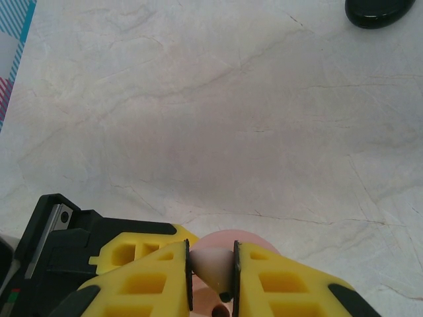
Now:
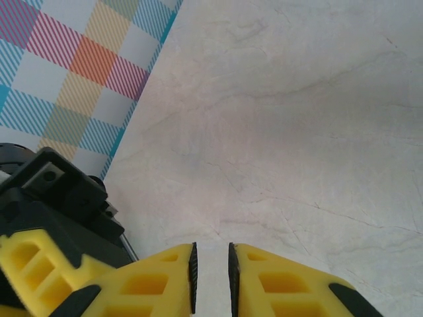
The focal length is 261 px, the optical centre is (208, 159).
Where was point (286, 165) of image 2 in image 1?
[213, 172]
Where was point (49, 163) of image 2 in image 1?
moved
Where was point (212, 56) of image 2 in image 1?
[94, 52]
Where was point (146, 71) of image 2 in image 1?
[8, 80]
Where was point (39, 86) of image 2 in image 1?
out of view
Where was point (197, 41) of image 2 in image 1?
[71, 36]
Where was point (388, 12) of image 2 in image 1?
out of view
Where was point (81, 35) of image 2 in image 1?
out of view
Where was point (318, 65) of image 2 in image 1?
[224, 51]
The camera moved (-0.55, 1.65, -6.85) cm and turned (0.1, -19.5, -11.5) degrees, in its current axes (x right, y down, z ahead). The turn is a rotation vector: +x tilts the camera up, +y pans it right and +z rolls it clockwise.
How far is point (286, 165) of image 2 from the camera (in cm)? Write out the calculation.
In image 1: (213, 172)
Lens distortion: small
Without the rotation = (213, 172) rotated by (-0.1, 19.5, 11.5) degrees = (302, 183)
Parallax in y = 183 - 165 = 18 px
Pixels from centre = 183 - 159 = 24 px
Depth = (focal length * move down - pixels from centre * move ahead) / parallax = (261 * 1.65 - 24 * (-6.85)) / 18 = (430.65 - (-164.4)) / 18 = 595.05 / 18 = 33.1 cm
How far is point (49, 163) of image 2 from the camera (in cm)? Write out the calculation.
In image 1: it moved, so can't triangulate
Depth by eye ≈ 13.5 cm
